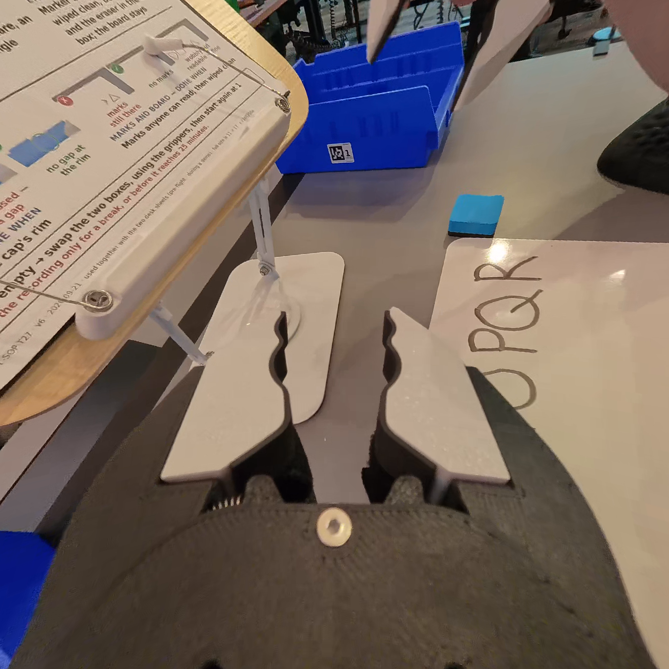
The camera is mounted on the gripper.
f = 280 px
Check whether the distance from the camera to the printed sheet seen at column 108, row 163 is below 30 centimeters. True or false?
True.
